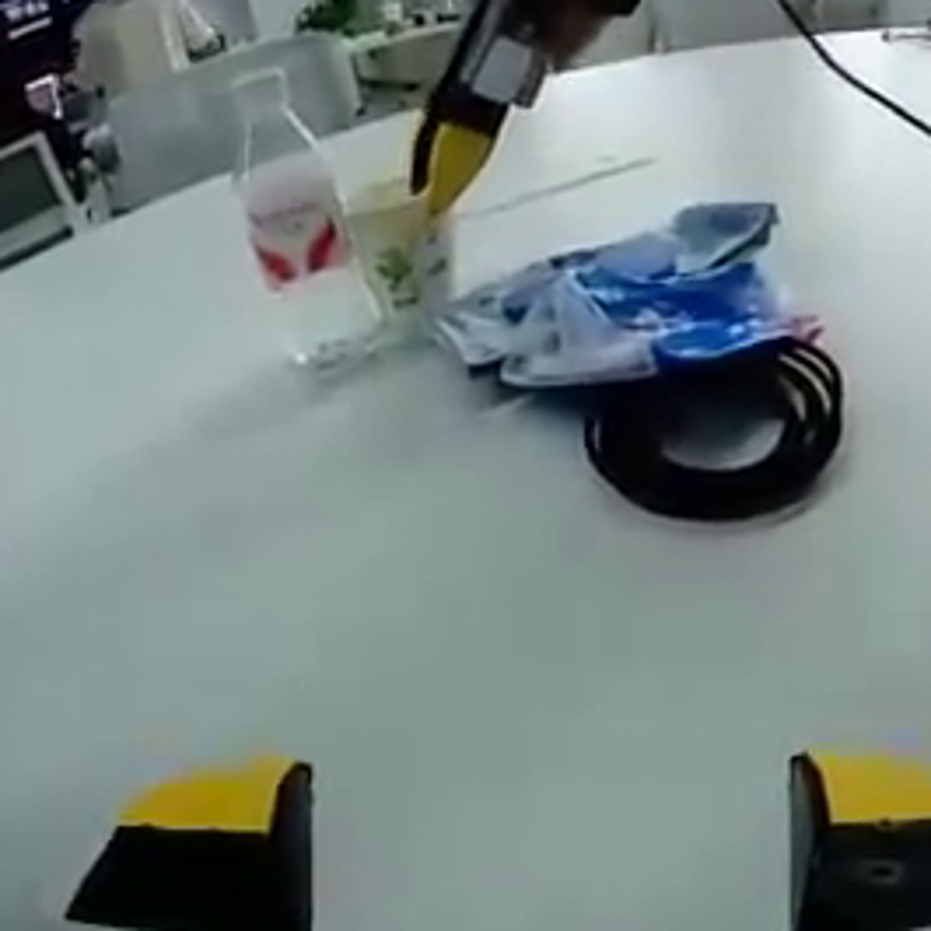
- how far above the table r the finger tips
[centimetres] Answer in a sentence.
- The fingertips are 8.6 centimetres off the table.
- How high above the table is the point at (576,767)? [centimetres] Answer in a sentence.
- The point at (576,767) is 0.0 centimetres above the table.
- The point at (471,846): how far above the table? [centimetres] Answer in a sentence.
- The point at (471,846) is 0.0 centimetres above the table.
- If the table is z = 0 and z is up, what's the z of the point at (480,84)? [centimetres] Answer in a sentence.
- The point at (480,84) is 14.4 centimetres above the table.
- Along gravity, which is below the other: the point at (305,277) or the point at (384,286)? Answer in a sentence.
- The one that's lower is the point at (384,286).
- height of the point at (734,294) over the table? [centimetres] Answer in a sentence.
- The point at (734,294) is 2.5 centimetres above the table.
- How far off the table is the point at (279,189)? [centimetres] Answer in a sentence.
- The point at (279,189) is 11.4 centimetres above the table.
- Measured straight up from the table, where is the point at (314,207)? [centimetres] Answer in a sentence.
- Measured up from the table, the point at (314,207) is at 9.9 centimetres.
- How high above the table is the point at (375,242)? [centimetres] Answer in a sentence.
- Measured up from the table, the point at (375,242) is at 6.0 centimetres.
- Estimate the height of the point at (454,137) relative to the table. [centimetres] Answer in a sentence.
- Measured up from the table, the point at (454,137) is at 11.8 centimetres.
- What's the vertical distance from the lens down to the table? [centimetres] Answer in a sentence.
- The lens's height over the table is 19.9 centimetres.
